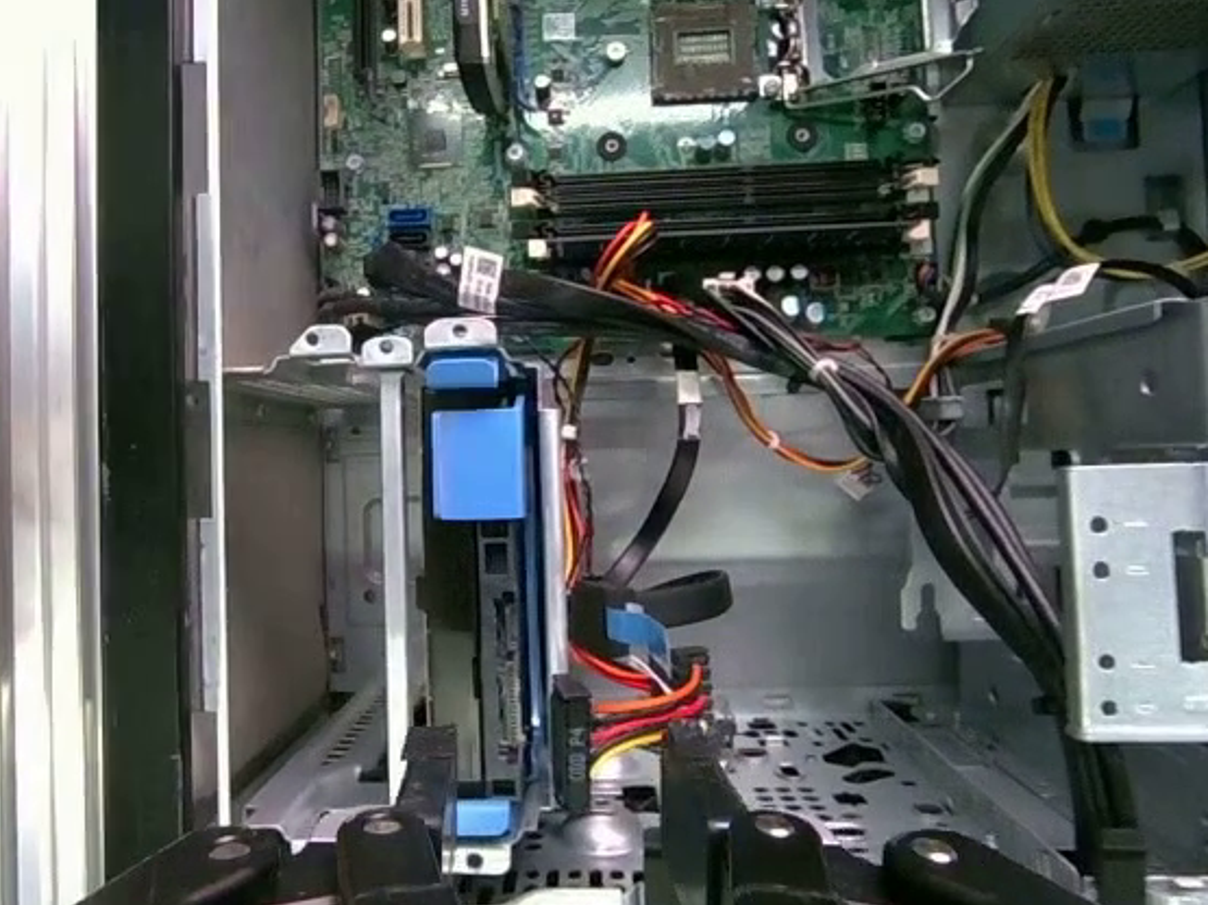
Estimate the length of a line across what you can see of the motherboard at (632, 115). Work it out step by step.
True span ≈ 24.3 cm
Edges: (321, 115), (930, 115)
Span in the image = 930 - 321 = 609 px
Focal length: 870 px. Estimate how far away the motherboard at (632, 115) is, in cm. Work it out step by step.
Distance from the camera = focal length · true span / span in the image = 870 · 24.3 / 609 = 34.7 cm
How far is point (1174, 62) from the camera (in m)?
0.312
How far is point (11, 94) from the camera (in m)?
0.390
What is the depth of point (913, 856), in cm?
10.7
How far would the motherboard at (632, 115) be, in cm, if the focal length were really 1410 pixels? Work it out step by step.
Distance from the camera = focal length · true span / span in the image = 1410 · 24.3 / 609 = 56.3 cm
